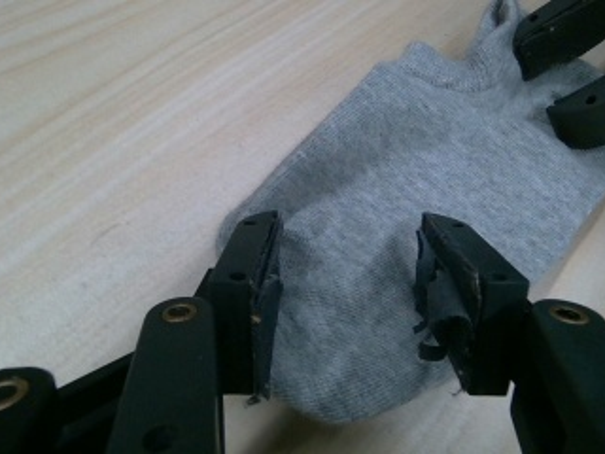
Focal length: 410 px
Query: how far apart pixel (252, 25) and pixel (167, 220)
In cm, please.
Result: My estimate is 9.0 cm.
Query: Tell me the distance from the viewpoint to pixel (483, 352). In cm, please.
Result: Depth: 7.0 cm.
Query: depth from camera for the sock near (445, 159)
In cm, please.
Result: It's roughly 12.2 cm from the lens.
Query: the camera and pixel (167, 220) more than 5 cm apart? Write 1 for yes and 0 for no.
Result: 1
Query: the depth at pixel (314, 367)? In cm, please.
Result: 9.1 cm.
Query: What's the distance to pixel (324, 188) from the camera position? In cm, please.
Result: Its depth is about 11.2 cm.
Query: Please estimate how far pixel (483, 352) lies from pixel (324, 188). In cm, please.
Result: It's about 5.9 cm.
